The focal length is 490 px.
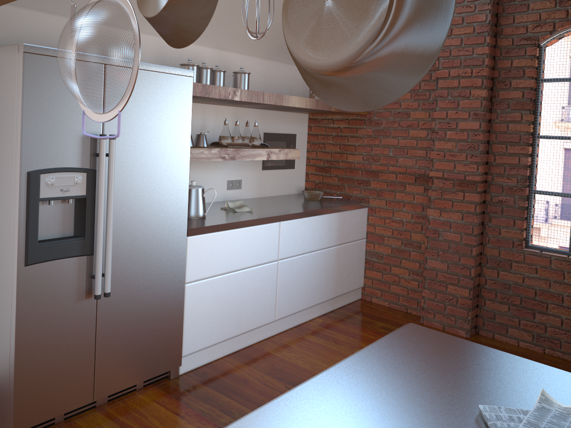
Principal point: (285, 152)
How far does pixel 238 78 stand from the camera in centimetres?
335

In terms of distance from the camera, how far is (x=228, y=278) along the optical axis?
308cm

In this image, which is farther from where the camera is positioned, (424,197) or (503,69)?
(424,197)

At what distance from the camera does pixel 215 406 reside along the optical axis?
256cm

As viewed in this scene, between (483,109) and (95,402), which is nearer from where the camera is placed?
(95,402)

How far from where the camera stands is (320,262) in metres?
3.83

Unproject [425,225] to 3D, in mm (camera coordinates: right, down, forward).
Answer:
(1131, 597, 3971)

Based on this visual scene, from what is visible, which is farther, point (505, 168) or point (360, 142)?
point (360, 142)

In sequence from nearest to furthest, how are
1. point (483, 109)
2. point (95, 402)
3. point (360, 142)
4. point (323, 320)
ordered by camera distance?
point (95, 402), point (483, 109), point (323, 320), point (360, 142)

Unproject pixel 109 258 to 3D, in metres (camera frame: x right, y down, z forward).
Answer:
(-0.85, 0.51, 2.38)

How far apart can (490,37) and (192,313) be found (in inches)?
109

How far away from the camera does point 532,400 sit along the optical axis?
1044mm

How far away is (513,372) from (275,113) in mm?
3394

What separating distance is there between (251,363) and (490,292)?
185cm

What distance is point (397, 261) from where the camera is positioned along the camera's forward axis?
4.13 meters

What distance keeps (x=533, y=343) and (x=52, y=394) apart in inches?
121

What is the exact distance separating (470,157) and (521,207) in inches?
19.4

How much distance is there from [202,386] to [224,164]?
5.62 feet

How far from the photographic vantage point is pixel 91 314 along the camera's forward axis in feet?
7.84

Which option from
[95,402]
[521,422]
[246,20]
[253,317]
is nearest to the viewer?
[246,20]

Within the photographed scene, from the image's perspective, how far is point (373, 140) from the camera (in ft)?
14.1

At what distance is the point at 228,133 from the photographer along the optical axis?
11.1 ft

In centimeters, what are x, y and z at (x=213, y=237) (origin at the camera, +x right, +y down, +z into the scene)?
(-43, 51, 297)
